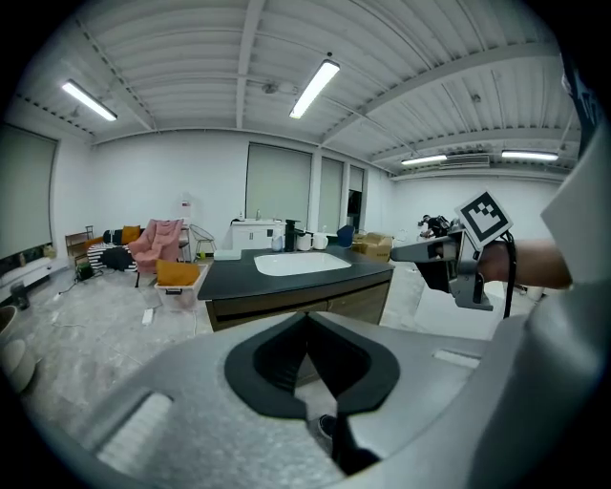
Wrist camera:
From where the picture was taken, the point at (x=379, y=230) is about 182.8 in away.
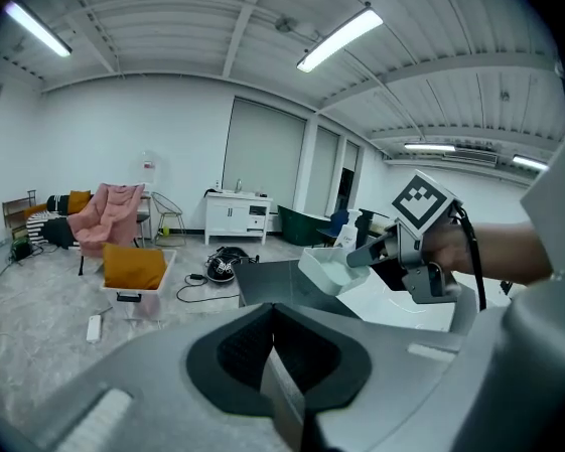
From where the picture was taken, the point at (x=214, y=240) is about 92.6 in away.
